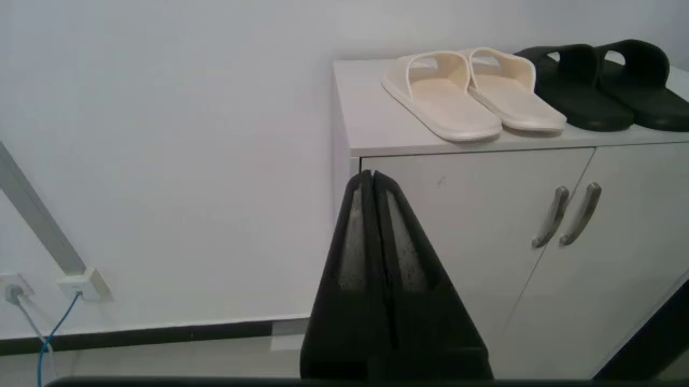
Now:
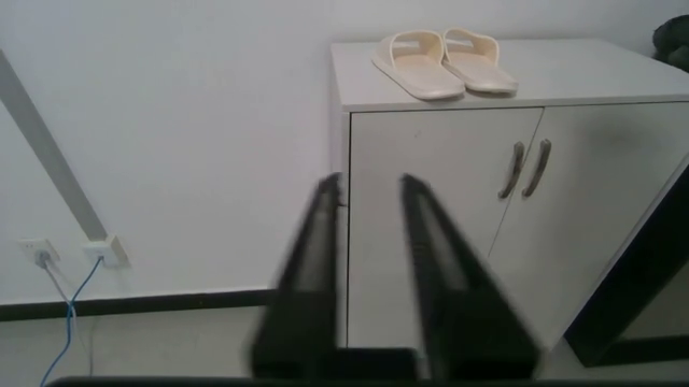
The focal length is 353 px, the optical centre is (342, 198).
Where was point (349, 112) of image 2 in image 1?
[358, 156]
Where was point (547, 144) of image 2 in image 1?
[596, 188]
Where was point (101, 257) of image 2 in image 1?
[79, 292]
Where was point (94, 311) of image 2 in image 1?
[74, 345]
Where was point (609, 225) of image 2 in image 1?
[656, 271]
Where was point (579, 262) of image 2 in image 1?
[617, 310]
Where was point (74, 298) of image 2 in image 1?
[53, 333]
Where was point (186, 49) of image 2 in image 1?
[168, 68]
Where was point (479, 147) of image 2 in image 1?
[515, 193]
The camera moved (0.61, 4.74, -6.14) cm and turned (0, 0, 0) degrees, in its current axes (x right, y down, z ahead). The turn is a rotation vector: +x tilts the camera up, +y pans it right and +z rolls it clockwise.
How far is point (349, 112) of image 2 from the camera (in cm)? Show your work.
In image 1: (358, 156)
Lens distortion: small
Corrected for the turn = (358, 156) rotated by (0, 0, 0) degrees = (358, 156)
Disparity in y = 156 - 112 = 44 px
Pixels from centre = 156 - 198 = -42 px
Depth = (focal length * move down - pixels from centre * move ahead) / disparity = (353 * 4.74 - (-42) * (-6.14)) / 44 = (1673.22 - 257.88) / 44 = 1415.34 / 44 = 32.2 cm
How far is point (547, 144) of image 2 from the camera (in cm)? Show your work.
In image 1: (596, 188)
Lens distortion: small
Corrected for the turn = (596, 188) rotated by (0, 0, 0) degrees = (596, 188)
Disparity in x = 596 - 547 = 49 px
Pixels from centre = 596 - 342 = 254 px
Depth = (focal length * move right - pixels from centre * move ahead) / disparity = (353 * 0.61 - 254 * (-6.14)) / 49 = (215.33 - (-1559.56)) / 49 = 1774.89 / 49 = 36.2 cm
